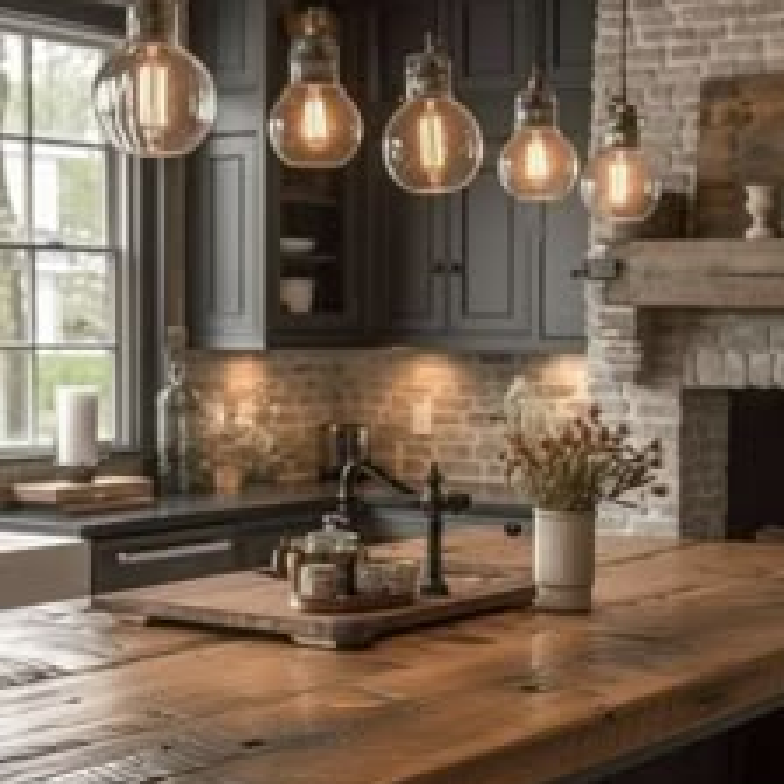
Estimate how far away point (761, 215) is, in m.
5.738
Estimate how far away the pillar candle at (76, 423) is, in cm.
615.6
